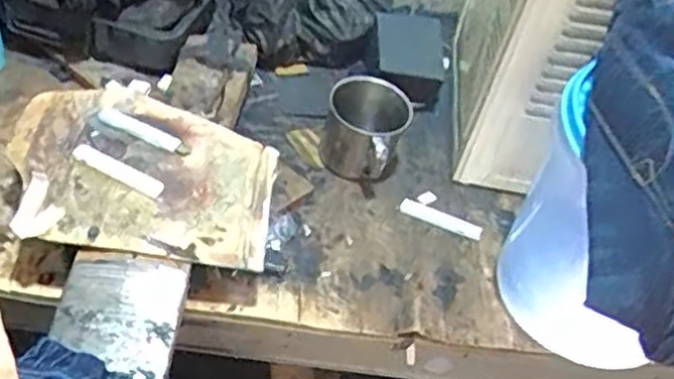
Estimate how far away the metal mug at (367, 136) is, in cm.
73.6
